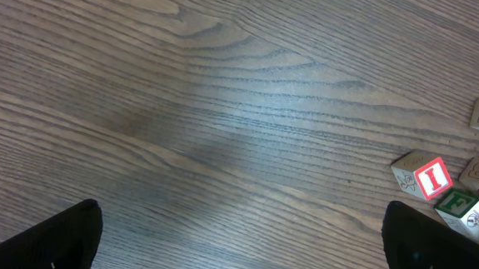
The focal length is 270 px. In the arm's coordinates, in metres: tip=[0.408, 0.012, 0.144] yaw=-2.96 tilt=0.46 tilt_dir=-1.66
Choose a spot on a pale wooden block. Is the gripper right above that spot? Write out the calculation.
Pale wooden block: pixel (419, 169)
Where the gripper would land: (215, 155)
Gap right in the image ≈ 0.178 m
Gap up in the image ≈ -0.010 m
Image right, in the arm's axes = (cos(yaw), sin(yaw)) = (cos(-2.96), sin(-2.96)) = (-0.984, -0.181)
Image up, in the arm's axes = (-sin(yaw), cos(yaw)) = (0.181, -0.984)
Move = gap right · image right + gap up · image up = 0.178 · (-0.984, -0.181) + (-0.010) · (0.181, -0.984) = (-0.177, -0.022) m
Target = tip + move = (0.408, 0.012) + (-0.177, -0.022) = (0.231, -0.010) m
Distance to move = √((-0.177)² + (-0.022)²) = 0.178 m
Lined up (within 0.02 m)? 0.178 ≥ 0.02, so no
